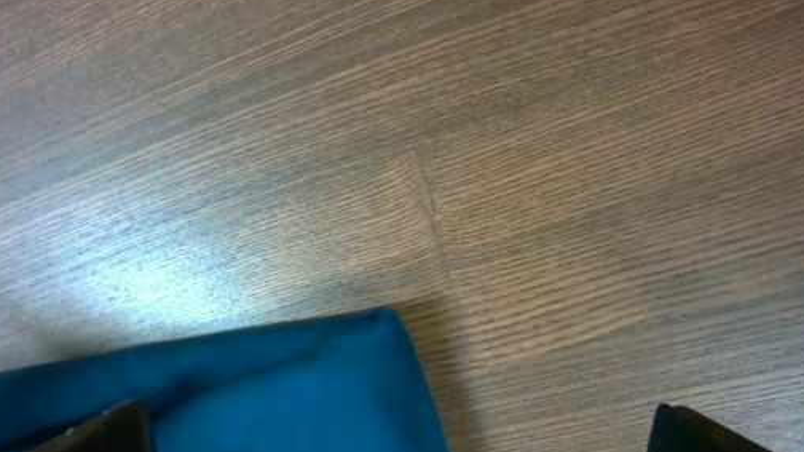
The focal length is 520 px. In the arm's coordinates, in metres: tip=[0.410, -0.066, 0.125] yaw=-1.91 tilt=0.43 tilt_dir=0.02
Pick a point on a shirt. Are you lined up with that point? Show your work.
Shirt: pixel (307, 416)
Spot straight below the gripper: (462, 308)
Error right in the image ≈ -0.068 m
Error up in the image ≈ -0.048 m
Image right, in the arm's axes = (cos(yaw), sin(yaw)) = (cos(-1.91), sin(-1.91)) = (-0.333, -0.943)
Image up, in the arm's axes = (-sin(yaw), cos(yaw)) = (0.943, -0.333)
Move = error right × image right + error up × image up = -0.068 × (-0.333, -0.943) + (-0.048) × (0.943, -0.333) = (-0.023, 0.080) m
Target = tip + move = (0.410, -0.066) + (-0.023, 0.080) = (0.387, 0.014) m
Distance to move = √((-0.023)² + 0.080²) = 0.083 m
Lined up (within 0.02 m)? 0.083 ≥ 0.02, so no
